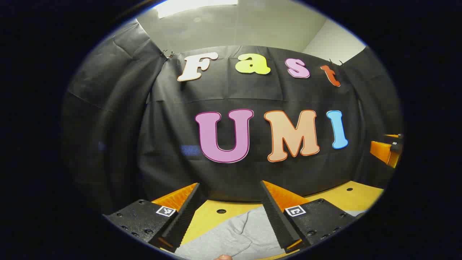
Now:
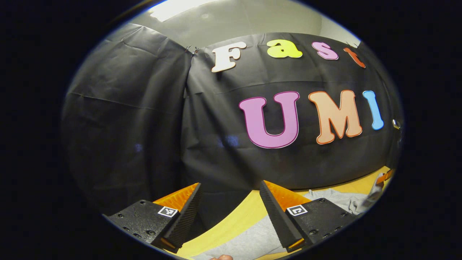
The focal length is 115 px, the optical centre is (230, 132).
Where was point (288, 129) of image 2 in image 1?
[239, 146]
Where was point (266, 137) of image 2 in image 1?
[218, 152]
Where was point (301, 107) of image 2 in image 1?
[254, 125]
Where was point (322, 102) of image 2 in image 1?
[277, 121]
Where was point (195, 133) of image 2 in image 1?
[151, 140]
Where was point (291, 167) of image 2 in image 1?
[242, 181]
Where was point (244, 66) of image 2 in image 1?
[209, 78]
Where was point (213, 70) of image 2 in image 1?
[178, 78]
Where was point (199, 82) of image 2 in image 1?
[163, 89]
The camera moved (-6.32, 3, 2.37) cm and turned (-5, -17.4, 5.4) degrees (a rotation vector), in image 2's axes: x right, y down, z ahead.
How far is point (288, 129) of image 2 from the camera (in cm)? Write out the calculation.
Match in image 1: (239, 146)
Lens distortion: too large to triangulate
Estimated depth ≈ 51.5 cm
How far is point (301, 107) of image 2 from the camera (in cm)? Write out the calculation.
Match in image 1: (254, 125)
Lens distortion: too large to triangulate
Estimated depth ≈ 48.1 cm
